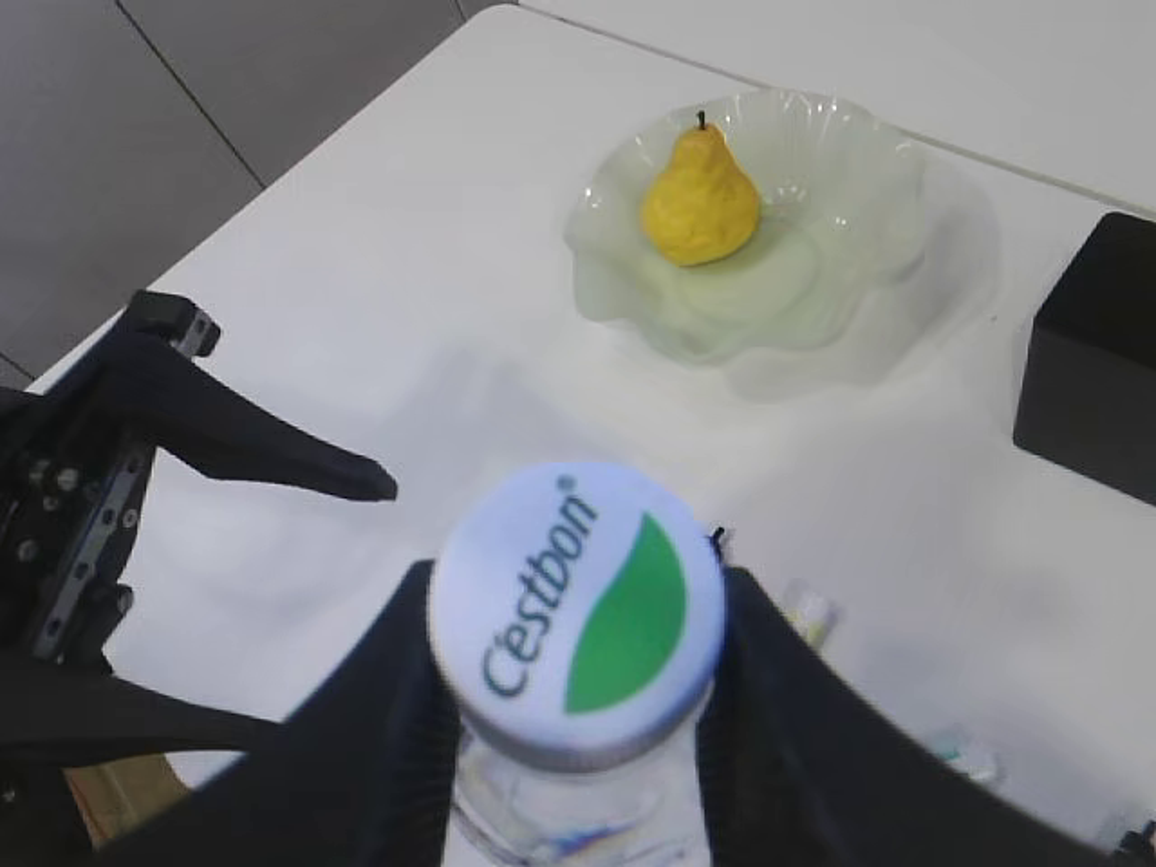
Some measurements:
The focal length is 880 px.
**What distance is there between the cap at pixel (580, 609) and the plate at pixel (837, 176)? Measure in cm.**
54.4 centimetres

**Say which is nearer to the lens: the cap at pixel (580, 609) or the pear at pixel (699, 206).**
The cap

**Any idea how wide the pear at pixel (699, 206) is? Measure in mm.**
71 millimetres

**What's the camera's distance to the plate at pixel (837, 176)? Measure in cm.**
58.2 centimetres

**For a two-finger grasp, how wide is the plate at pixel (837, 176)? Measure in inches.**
8.4 inches

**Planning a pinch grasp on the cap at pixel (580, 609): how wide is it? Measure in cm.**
3.2 centimetres

